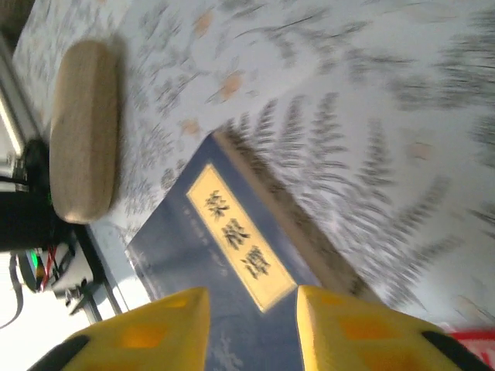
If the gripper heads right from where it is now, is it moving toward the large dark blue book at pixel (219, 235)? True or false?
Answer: False.
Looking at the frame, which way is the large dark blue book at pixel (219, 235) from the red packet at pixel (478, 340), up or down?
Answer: Up.
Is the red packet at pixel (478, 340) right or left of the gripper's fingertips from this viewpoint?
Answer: Right.
